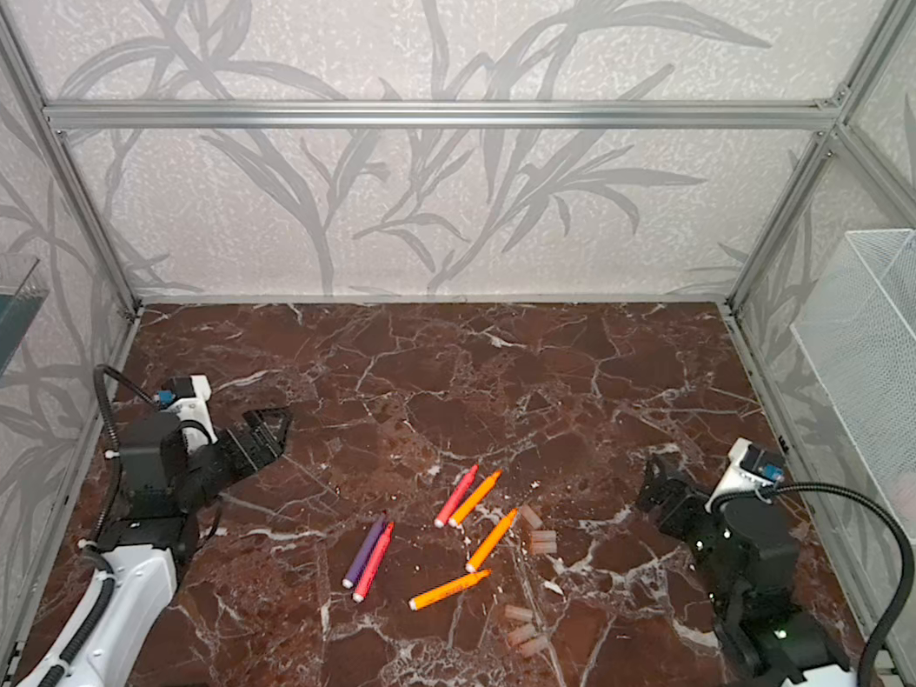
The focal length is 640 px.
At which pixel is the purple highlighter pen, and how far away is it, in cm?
(374, 531), 93.4 cm
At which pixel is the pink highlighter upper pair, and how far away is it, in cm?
(473, 471), 99.9 cm
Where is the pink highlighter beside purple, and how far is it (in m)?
(384, 545), 0.916 m
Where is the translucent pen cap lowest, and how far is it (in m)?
(525, 636), 0.841 m
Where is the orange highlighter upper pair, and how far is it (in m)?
(456, 519), 0.941 m
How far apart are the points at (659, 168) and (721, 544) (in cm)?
67.7
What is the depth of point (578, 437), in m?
1.045
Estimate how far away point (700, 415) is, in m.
1.072
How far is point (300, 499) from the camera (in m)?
0.976
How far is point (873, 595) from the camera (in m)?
0.928
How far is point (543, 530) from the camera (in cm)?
93.8
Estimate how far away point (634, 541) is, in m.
0.930
